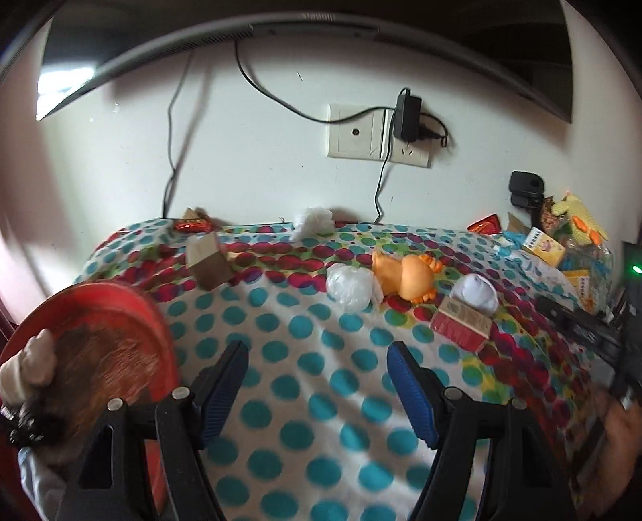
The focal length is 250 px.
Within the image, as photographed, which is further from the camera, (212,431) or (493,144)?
(493,144)

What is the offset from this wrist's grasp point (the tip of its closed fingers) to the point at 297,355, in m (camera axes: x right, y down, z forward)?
(-0.016, 0.035, 0.082)

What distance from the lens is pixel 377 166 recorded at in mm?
366

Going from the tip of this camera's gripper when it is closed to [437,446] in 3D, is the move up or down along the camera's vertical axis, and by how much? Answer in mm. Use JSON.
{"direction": "down", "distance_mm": 19}

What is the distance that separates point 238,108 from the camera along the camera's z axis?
294 millimetres

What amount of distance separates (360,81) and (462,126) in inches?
7.59

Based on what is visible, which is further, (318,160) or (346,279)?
(318,160)

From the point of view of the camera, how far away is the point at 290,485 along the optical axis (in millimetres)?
122

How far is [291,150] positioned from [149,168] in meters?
0.257

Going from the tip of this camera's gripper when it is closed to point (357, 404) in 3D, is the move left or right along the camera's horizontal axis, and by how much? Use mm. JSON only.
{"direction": "right", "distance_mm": 33}

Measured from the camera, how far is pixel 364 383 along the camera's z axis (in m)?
0.192

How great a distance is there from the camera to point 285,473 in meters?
0.130

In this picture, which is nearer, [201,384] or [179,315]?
[201,384]

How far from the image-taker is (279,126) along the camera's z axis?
0.318 metres

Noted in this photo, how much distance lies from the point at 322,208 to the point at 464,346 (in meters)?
0.282

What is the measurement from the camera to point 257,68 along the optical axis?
0.256 meters

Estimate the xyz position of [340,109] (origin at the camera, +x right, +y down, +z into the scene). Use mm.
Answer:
(36, -247, 303)

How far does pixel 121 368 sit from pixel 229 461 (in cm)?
14.5

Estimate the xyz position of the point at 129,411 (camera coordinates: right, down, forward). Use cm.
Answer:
(-6.8, 4.9, 6.0)

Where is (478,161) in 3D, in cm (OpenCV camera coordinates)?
(30.3, -21.6, 35.2)

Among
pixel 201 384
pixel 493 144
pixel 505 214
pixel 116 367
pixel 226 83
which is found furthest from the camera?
pixel 505 214

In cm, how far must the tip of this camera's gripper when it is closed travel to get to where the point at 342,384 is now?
8.3

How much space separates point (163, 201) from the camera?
373 millimetres

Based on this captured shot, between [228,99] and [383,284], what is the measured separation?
1.125ft

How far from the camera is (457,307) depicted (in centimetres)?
22.6

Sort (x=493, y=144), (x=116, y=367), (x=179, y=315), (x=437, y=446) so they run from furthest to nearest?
(x=493, y=144)
(x=179, y=315)
(x=116, y=367)
(x=437, y=446)

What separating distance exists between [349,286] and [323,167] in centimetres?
22.6
